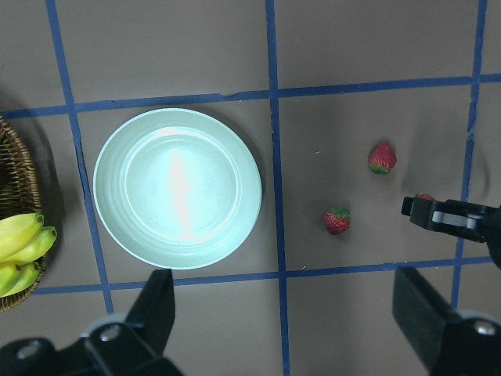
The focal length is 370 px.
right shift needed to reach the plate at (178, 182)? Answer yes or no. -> No.
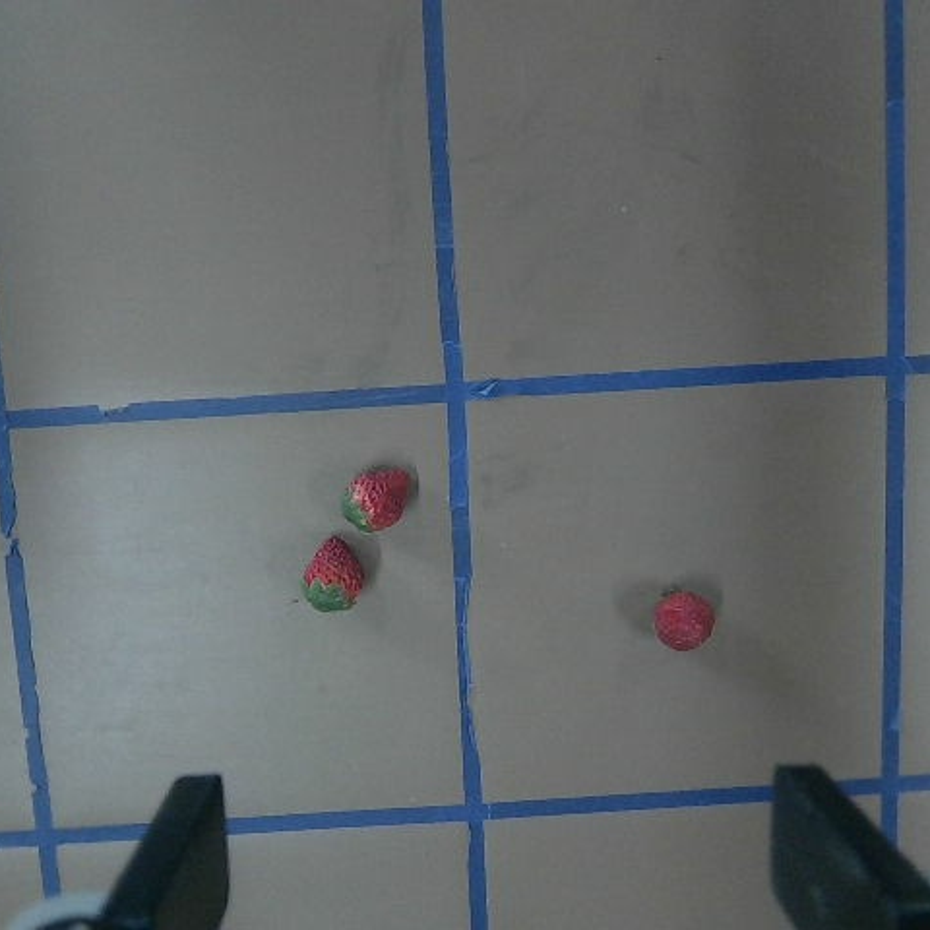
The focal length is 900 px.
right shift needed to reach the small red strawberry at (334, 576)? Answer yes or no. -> No.
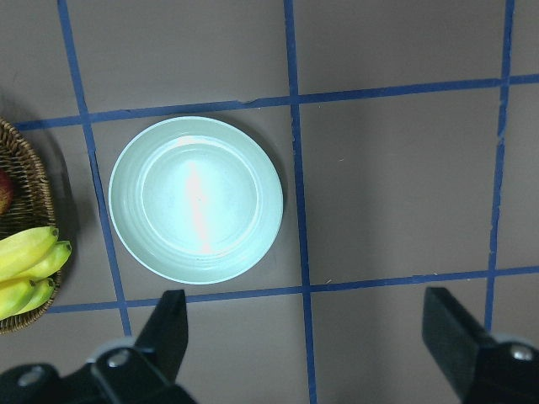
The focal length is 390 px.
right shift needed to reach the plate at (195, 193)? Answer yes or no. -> No.
